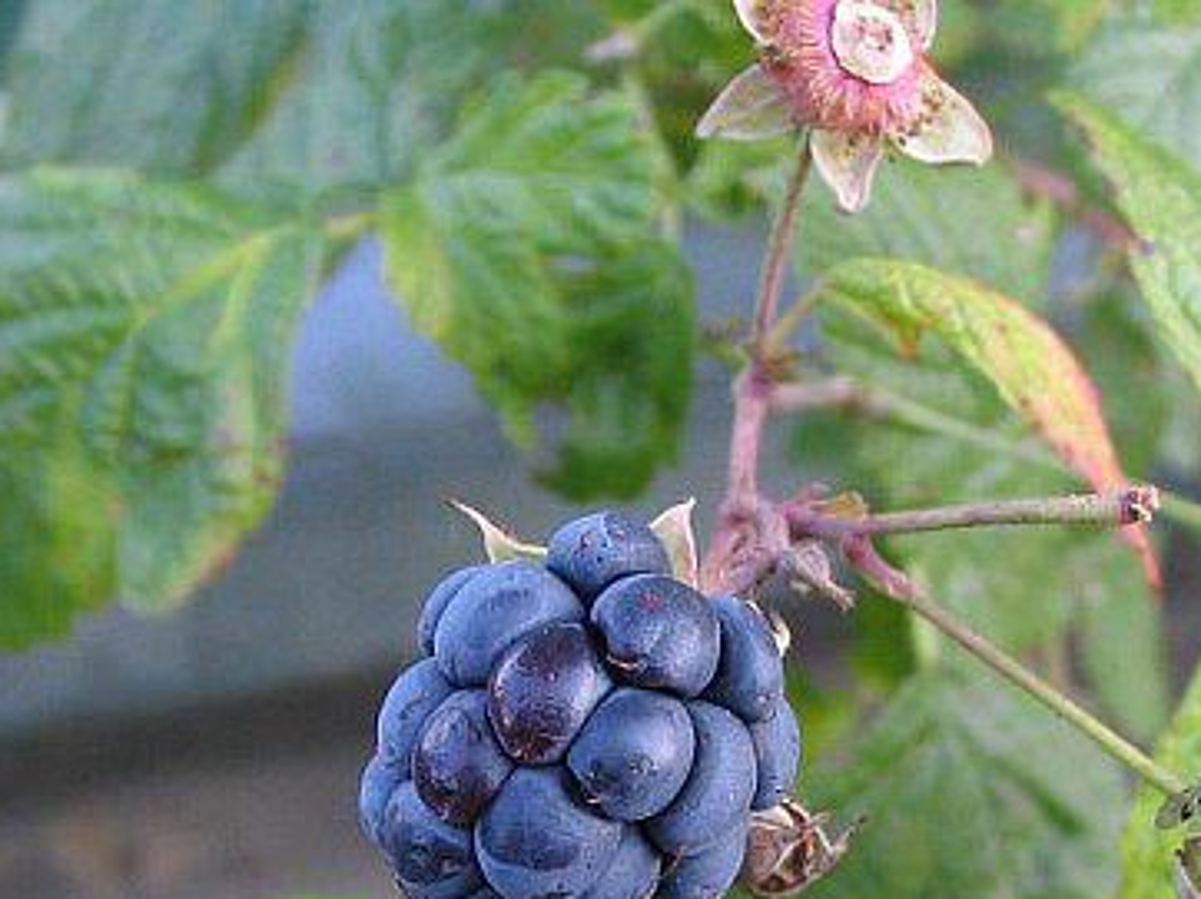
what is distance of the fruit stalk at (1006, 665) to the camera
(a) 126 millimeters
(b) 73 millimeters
(a)
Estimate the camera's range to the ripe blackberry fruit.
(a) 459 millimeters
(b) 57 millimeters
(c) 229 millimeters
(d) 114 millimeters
(d)
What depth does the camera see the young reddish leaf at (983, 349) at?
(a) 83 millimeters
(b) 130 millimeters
(b)
